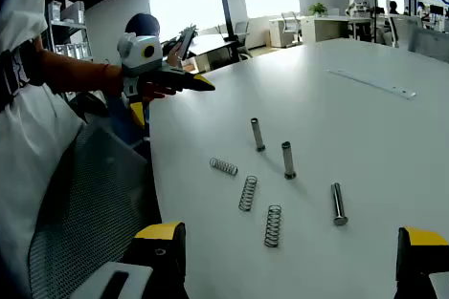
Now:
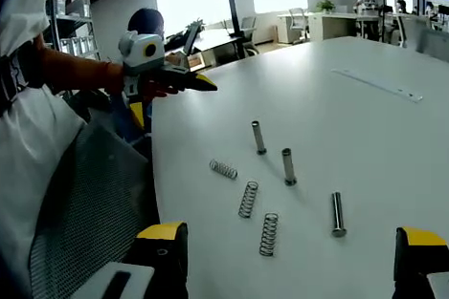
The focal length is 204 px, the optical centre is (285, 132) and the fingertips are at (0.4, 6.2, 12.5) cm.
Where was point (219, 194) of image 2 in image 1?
[219, 190]
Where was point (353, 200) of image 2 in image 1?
[352, 190]
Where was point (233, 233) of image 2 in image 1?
[233, 228]
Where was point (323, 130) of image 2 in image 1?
[320, 127]
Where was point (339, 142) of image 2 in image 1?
[336, 138]
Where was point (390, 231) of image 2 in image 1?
[391, 226]
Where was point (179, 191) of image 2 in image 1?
[179, 189]
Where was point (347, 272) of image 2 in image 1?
[351, 260]
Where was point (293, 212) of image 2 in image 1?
[294, 205]
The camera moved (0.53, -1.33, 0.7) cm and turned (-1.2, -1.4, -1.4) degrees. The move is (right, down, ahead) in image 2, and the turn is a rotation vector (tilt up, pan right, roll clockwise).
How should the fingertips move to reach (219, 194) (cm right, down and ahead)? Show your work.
In image 1: (219, 190)
Lens distortion: small
Corrected for the turn = (219, 190) rotated by (1.2, 1.4, 1.4) degrees = (223, 183)
Disparity in y = 183 - 194 = -11 px
Pixels from centre = 183 - 132 = 51 px
Depth = (focal length × move down - pixels from centre × move ahead) / disparity = (204 × (-1.33) - 51 × 0.7) / (-11) = (-271.32 - 35.7) / (-11) = -307.02 / (-11) = 27.9 cm
Right of the camera ≈ -9.6 cm
Down from the camera ≈ 9.1 cm
From the fingertips = (right, down, depth) - fingertips = (-9.6, 9.1, 27.9) - (0.4, 6.2, 12.5) = (-10.0, 2.9, 15.4) cm
Would the fingertips close on that exact spot? no
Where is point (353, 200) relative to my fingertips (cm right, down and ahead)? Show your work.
In image 1: (352, 190)
Lens distortion: too large to triangulate
Depth ≈ 24.0 cm
Right of the camera ≈ 8.7 cm
Down from the camera ≈ 8.6 cm
From the fingertips = (right, down, depth) - fingertips = (8.7, 8.6, 24.0) - (0.4, 6.2, 12.5) = (8.3, 2.4, 11.5) cm
Would the fingertips close on that exact spot? no
